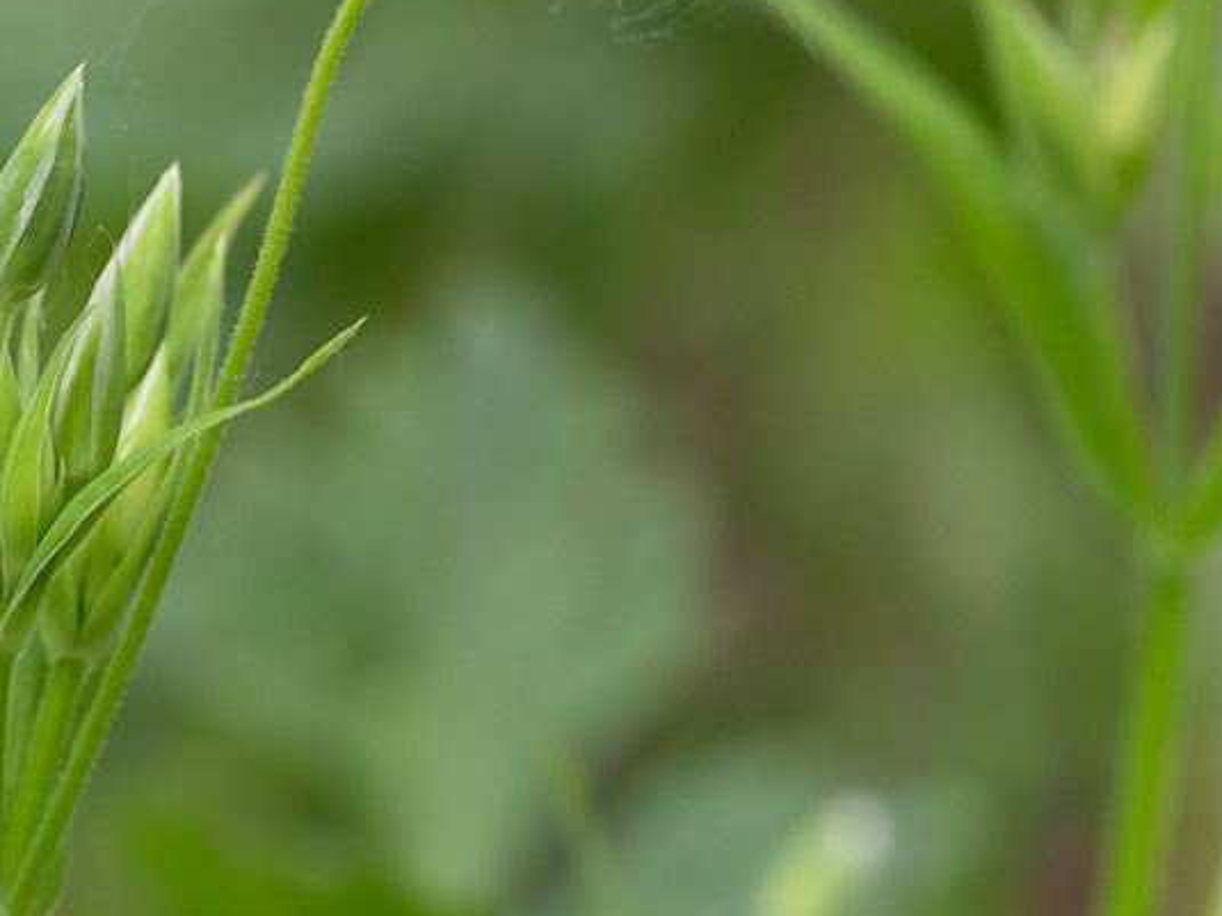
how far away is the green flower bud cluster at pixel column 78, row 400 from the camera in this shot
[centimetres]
12.0 centimeters
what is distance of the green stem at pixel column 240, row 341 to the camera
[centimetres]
11.5 centimeters
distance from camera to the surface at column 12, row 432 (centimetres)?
12.2 centimeters
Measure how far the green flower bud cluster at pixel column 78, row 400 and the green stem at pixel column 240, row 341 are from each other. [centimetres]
0.9 centimeters
